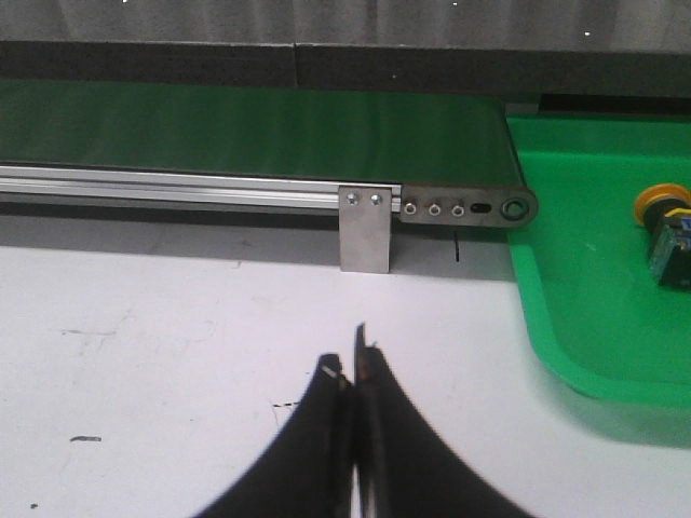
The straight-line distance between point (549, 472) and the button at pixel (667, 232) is 18.1cm.
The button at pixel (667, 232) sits 33.8cm from the camera.
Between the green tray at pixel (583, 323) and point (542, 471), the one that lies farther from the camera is the green tray at pixel (583, 323).
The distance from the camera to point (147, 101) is 43.2cm.
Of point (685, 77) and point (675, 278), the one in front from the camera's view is point (675, 278).
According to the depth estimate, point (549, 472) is 24.8cm from the camera.
